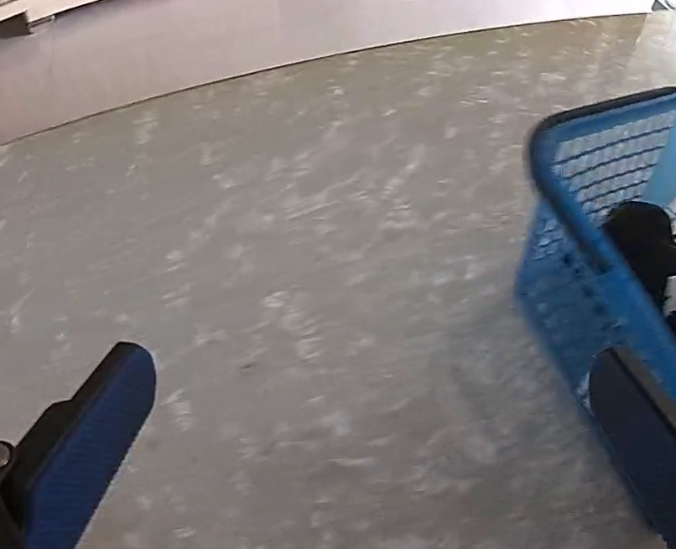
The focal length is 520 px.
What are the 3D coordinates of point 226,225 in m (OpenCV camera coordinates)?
(-0.082, -0.034, 0.373)

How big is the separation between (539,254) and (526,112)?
204 millimetres

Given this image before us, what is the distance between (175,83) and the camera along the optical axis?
1.12m

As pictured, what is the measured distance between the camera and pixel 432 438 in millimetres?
291

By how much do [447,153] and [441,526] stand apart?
286mm

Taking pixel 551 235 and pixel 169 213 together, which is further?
pixel 169 213

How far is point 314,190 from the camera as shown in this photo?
1.280ft

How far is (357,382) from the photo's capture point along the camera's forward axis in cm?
31.1

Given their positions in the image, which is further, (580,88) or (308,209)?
(580,88)

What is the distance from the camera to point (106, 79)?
3.700ft

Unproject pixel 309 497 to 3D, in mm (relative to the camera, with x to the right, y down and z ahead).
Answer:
(-17, 128, 275)

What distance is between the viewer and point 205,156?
0.41 metres

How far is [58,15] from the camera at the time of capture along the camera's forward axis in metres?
1.29

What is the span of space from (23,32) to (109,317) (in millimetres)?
1457

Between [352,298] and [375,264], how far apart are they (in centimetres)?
3.1

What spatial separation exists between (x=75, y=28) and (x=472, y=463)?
1.53m

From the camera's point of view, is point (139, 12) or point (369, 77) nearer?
point (369, 77)

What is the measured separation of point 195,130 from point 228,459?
0.911 feet

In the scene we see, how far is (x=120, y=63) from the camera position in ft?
3.81

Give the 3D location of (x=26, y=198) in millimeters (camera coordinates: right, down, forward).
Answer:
(-273, -56, 388)

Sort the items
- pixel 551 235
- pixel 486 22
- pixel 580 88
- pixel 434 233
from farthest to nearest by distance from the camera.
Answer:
pixel 486 22
pixel 580 88
pixel 434 233
pixel 551 235

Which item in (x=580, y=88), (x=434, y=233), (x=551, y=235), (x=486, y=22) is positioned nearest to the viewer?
(x=551, y=235)

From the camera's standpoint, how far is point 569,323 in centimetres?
28.4
